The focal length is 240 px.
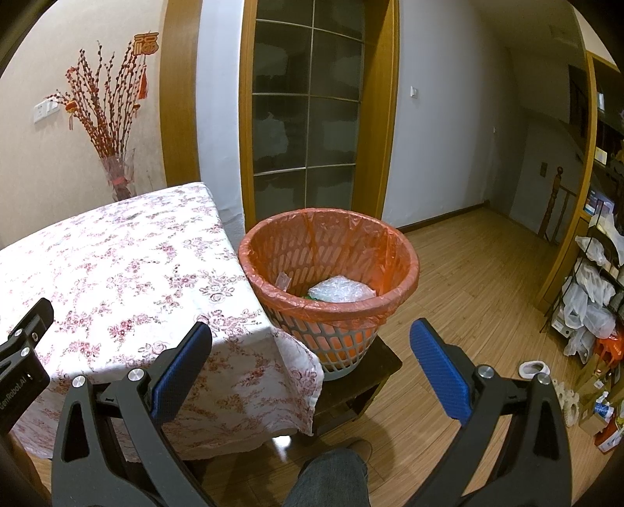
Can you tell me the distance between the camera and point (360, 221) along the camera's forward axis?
1.538 feet

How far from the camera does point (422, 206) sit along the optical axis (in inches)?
80.75

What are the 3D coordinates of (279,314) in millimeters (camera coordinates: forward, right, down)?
(303, -42, 79)

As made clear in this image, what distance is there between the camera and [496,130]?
7.430ft

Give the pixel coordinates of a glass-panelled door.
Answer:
(308, 116)

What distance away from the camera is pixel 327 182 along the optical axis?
172.8 cm

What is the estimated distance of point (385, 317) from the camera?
0.284 meters

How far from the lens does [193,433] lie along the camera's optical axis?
9.51 inches

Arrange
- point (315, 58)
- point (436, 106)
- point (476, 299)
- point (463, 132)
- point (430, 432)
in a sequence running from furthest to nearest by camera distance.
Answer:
point (463, 132), point (436, 106), point (476, 299), point (315, 58), point (430, 432)

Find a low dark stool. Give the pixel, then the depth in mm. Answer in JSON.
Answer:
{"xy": [362, 371], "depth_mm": 467}

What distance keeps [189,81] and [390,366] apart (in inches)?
47.59

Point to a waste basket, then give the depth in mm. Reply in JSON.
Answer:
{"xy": [330, 250], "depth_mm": 520}

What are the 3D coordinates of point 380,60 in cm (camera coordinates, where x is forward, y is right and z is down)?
(119.2, 46.3, -131.2)

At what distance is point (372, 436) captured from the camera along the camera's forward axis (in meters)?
0.679

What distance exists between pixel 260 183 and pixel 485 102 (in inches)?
109.14

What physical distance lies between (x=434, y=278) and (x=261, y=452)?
4.792 ft

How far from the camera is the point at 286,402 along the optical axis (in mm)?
304

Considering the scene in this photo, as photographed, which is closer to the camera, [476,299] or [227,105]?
[227,105]

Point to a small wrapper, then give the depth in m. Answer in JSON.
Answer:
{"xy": [283, 279], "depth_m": 0.485}

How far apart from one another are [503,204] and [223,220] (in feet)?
14.353

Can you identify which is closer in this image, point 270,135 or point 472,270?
point 270,135
